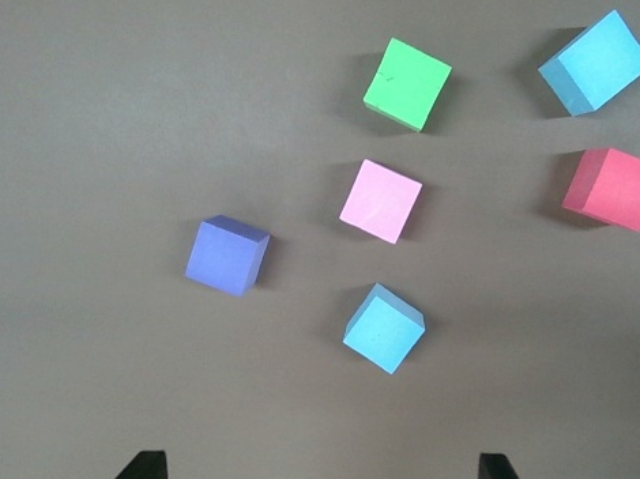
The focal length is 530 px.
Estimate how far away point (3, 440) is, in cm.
64.7
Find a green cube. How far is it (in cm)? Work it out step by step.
Pixel: (410, 78)
Endpoints: (389, 118), (422, 52)
Apparent size = sqrt((422 - 389)^2 + (118 - 52)^2) = 74 px
Actual size ≈ 6.3 cm
Distance = focal length * actual size / apparent size = 530 * 6.3 / 74 = 45.1 cm
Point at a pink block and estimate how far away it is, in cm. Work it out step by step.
Pixel: (616, 187)
Endpoints: (603, 220), (628, 154)
Apparent size = sqrt((628 - 603)^2 + (220 - 154)^2) = 71 px
Actual size ≈ 6.3 cm
Distance = focal length * actual size / apparent size = 530 * 6.3 / 71 = 47.0 cm
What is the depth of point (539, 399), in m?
0.601
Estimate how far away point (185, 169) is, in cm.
56.1
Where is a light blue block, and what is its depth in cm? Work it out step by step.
Pixel: (603, 60)
Endpoints: (575, 38), (616, 93)
Apparent size = sqrt((616 - 575)^2 + (93 - 38)^2) = 69 px
Actual size ≈ 6.0 cm
Distance = focal length * actual size / apparent size = 530 * 6.0 / 69 = 46.1 cm
